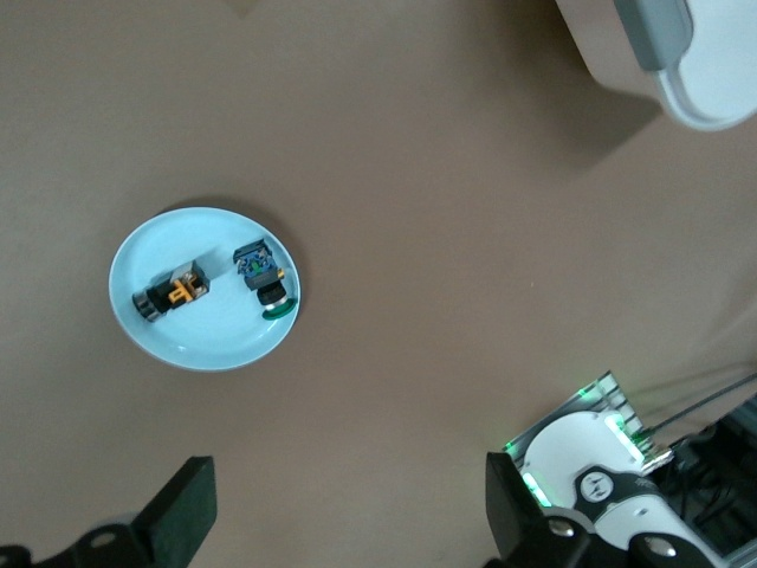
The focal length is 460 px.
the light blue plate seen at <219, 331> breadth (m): 0.19
